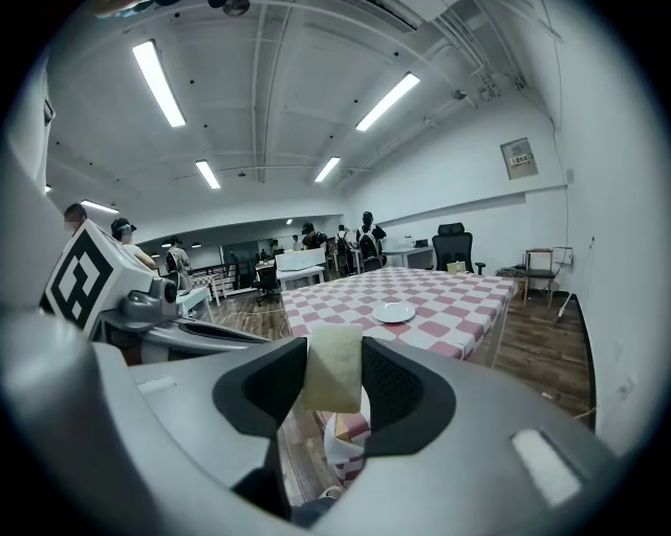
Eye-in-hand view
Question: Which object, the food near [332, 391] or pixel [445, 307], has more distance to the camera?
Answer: Pixel [445, 307].

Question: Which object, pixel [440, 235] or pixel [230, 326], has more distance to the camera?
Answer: Pixel [230, 326].

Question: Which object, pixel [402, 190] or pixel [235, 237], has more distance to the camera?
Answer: Pixel [235, 237].

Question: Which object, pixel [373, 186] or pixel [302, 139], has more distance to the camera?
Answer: Pixel [373, 186].

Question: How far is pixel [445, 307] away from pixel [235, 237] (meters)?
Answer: 6.30 m.

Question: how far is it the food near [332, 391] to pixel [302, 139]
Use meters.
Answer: 4.11 m.

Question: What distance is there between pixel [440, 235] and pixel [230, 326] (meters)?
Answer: 3.49 m.

